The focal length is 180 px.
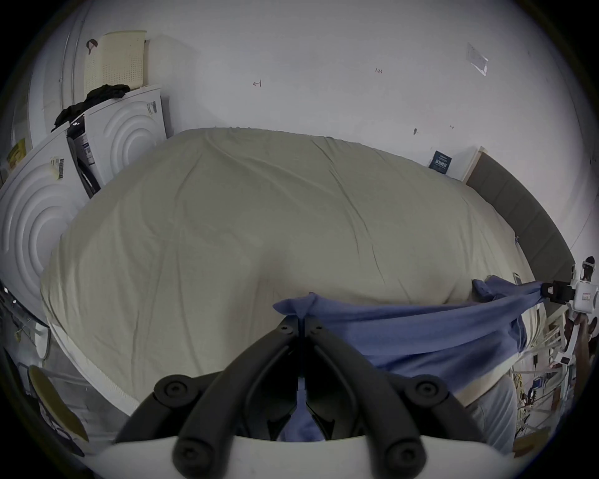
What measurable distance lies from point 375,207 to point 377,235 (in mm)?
107

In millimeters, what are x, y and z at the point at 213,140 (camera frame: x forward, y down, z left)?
(641, -440, 378)

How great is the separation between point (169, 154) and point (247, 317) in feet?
2.316

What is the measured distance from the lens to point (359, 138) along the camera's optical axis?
3.069 ft

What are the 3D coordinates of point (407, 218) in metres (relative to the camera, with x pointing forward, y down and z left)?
(0.420, -0.059, -0.289)

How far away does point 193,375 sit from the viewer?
0.154m

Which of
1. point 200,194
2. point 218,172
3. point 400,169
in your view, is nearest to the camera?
point 200,194

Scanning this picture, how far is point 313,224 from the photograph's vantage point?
1.158 ft

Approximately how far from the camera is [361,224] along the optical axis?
0.373 metres

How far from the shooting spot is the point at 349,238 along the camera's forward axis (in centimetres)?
34.1

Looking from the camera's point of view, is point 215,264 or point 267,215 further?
point 267,215

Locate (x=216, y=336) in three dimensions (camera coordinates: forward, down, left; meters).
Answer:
(0.197, 0.127, 0.111)

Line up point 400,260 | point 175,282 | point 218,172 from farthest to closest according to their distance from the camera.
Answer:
point 218,172 > point 400,260 > point 175,282

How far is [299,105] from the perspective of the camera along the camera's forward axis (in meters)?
0.819

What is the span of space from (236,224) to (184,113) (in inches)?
45.07

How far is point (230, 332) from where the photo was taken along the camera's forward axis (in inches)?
7.99

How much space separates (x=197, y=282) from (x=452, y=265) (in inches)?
21.38

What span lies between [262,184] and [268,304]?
303 millimetres

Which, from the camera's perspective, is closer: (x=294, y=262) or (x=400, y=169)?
(x=294, y=262)

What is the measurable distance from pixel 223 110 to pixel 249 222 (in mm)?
980

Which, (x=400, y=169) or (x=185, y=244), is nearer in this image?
(x=185, y=244)

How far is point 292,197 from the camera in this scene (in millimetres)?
403

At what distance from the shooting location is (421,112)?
0.735m
